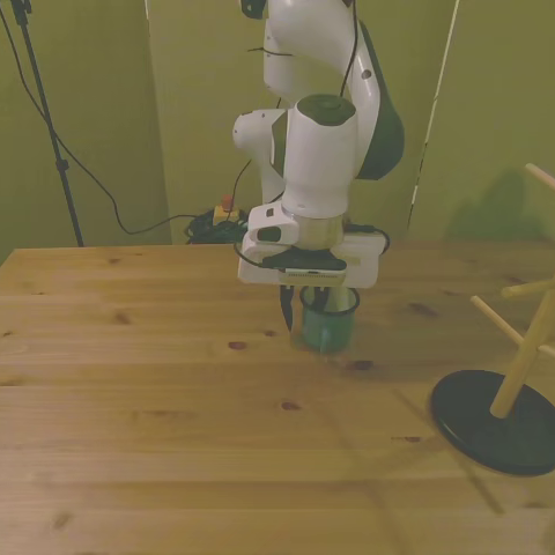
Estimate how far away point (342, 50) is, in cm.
66.5
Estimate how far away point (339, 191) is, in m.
0.552
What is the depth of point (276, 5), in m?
0.678
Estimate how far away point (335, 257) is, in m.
0.627
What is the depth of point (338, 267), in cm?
63.3
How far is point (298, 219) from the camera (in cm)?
57.3
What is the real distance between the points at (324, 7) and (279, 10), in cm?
6.7
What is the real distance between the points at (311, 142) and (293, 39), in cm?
27.0
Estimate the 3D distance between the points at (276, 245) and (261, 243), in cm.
2.0
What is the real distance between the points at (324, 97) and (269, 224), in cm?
16.5
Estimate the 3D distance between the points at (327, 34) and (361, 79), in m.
0.087
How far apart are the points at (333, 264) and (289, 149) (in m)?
0.177
